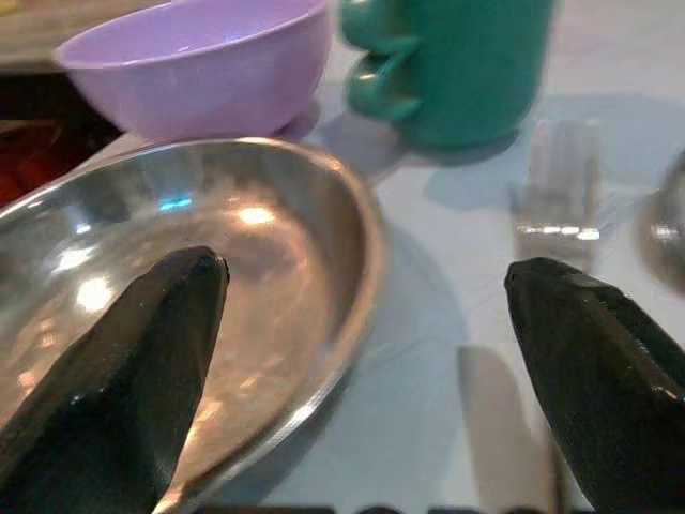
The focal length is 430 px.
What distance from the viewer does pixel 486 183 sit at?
0.610ft

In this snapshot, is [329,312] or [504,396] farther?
[329,312]

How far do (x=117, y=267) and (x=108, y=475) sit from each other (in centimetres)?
14.0

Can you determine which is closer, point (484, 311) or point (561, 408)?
point (561, 408)

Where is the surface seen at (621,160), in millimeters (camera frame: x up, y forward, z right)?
(40, 186, 119)

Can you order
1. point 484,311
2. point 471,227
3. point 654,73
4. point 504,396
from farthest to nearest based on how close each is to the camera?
1. point 654,73
2. point 471,227
3. point 484,311
4. point 504,396

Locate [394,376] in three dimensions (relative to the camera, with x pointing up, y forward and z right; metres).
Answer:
(-0.036, 0.126, 0.015)

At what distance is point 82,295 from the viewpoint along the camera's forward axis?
17.3cm

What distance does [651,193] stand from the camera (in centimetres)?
16.8

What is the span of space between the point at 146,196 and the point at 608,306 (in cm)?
18.2

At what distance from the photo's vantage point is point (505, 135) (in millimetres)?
204

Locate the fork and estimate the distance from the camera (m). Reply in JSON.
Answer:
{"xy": [557, 182], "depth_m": 0.164}

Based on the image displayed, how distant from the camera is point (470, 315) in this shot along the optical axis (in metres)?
0.14

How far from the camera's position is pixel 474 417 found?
0.11m

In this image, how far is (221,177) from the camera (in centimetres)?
18.9

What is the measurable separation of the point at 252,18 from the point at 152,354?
0.858 ft

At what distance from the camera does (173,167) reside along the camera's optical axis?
0.622ft

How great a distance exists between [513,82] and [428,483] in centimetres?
14.5
